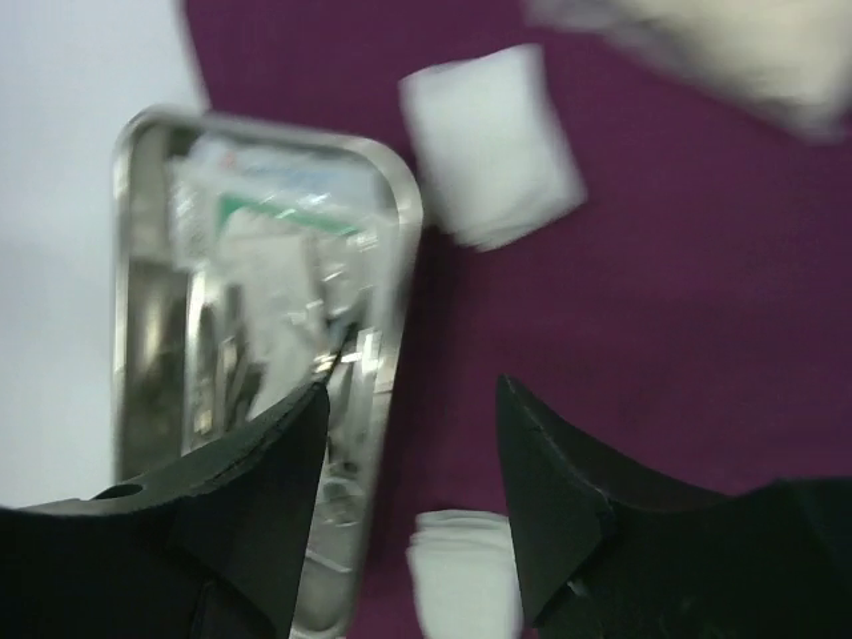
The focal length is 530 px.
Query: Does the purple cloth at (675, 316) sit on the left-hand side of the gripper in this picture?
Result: no
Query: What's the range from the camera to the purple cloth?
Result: roughly 20.6 cm
